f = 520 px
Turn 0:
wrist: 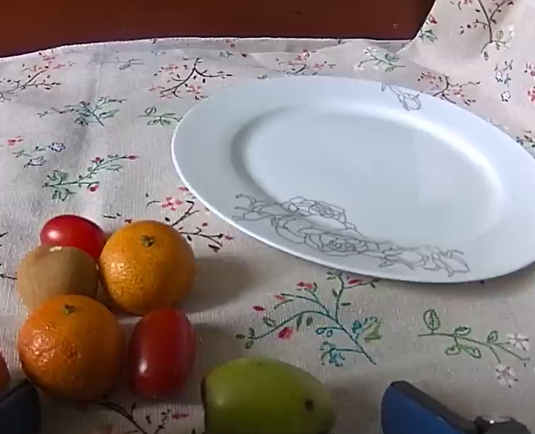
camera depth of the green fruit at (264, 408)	126 mm
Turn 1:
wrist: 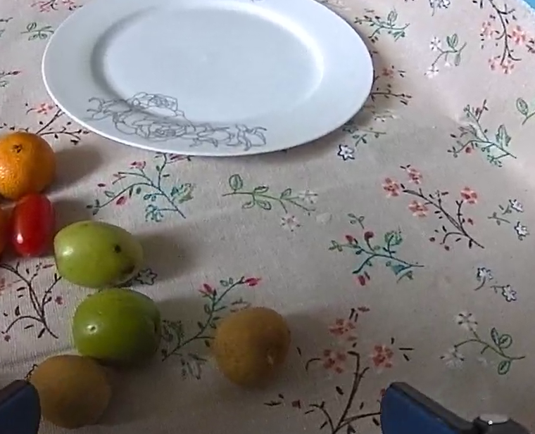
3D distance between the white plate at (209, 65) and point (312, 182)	109 mm
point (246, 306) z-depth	215 mm
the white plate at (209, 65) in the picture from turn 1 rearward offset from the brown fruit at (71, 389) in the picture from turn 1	157 mm
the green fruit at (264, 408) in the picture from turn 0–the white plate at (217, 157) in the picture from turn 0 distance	155 mm
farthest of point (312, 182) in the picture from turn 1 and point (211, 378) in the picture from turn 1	Point (312, 182) in the picture from turn 1
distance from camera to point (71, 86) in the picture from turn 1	280 mm
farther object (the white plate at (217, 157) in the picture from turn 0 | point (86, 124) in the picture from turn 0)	Point (86, 124) in the picture from turn 0
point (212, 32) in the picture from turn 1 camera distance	343 mm
